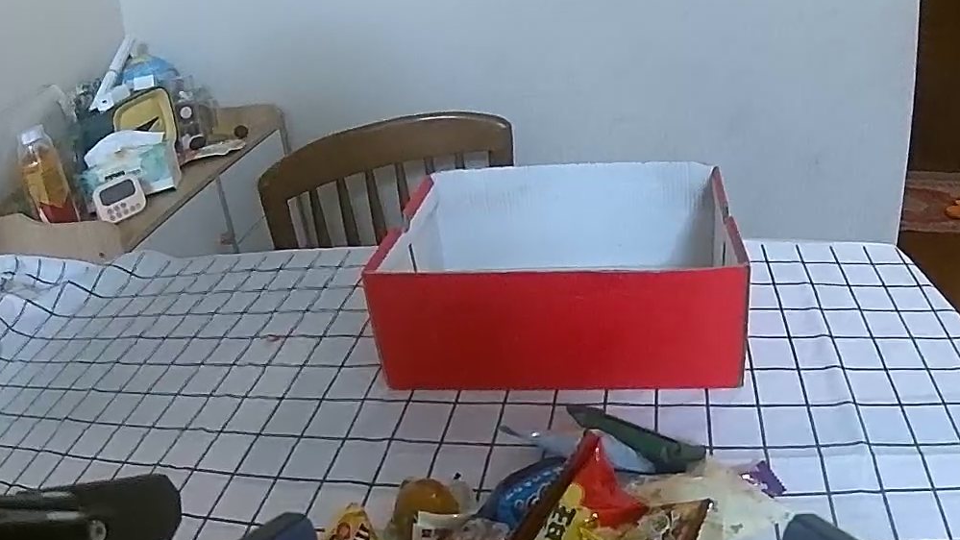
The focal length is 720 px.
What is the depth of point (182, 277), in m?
0.796
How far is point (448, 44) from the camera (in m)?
1.267
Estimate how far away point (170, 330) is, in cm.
68.5
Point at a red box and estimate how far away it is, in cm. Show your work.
Location: (645, 278)
Edge pixels: (362, 277), (749, 275)
Apparent size = √((749 - 362)² + (277 - 275)²) = 387 px
Actual size ≈ 27.5 cm
Distance = focal length · actual size / apparent size = 720 · 27.5 / 387 = 51.2 cm
